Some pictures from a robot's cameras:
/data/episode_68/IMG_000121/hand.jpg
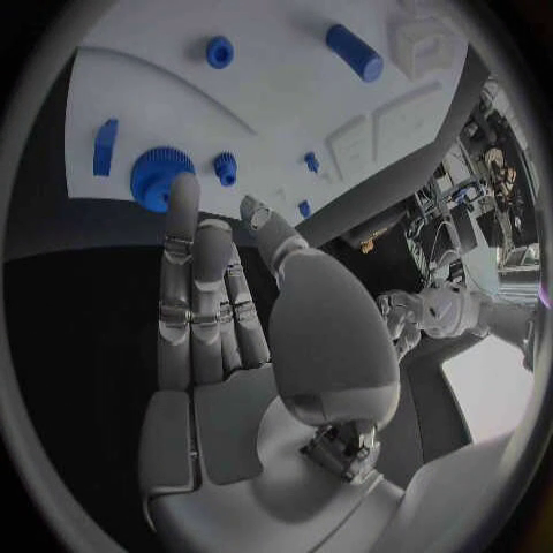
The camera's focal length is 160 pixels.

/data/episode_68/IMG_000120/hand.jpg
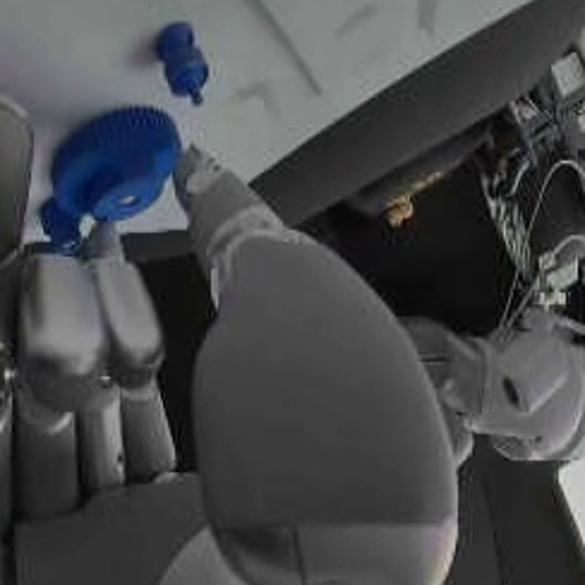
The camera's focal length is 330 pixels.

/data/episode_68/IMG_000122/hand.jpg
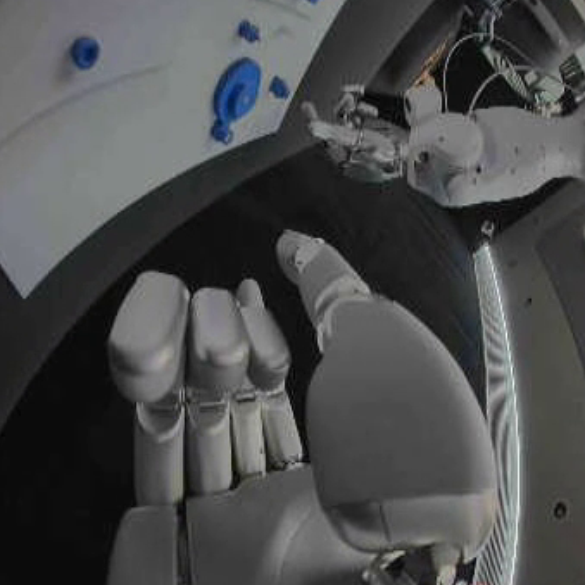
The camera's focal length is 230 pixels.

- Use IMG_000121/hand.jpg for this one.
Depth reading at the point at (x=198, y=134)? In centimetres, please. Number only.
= 9.5
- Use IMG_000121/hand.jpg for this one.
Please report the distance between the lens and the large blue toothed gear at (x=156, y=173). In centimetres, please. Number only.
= 9.0
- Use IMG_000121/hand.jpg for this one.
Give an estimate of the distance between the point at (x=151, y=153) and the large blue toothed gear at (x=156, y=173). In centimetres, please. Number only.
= 1.4
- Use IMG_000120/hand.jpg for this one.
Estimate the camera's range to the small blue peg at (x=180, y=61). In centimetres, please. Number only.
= 8.1
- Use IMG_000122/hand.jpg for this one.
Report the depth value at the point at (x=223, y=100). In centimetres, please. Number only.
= 20.0
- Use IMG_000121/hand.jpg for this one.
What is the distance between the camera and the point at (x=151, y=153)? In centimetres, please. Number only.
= 8.4
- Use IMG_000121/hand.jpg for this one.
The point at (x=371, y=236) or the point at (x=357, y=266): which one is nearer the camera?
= point at (x=371, y=236)
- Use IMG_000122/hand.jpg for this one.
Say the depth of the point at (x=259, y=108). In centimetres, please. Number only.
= 28.1
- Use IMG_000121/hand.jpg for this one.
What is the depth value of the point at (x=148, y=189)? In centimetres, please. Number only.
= 9.2
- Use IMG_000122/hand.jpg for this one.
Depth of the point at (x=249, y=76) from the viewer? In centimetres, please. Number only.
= 19.8
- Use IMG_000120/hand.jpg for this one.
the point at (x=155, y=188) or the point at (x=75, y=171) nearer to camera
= point at (x=75, y=171)
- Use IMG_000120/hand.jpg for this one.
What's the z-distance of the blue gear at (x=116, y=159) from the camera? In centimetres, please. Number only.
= 10.3
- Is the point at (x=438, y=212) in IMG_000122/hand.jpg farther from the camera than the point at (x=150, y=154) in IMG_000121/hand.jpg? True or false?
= true
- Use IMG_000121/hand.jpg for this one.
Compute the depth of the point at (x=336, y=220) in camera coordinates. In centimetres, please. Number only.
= 45.9
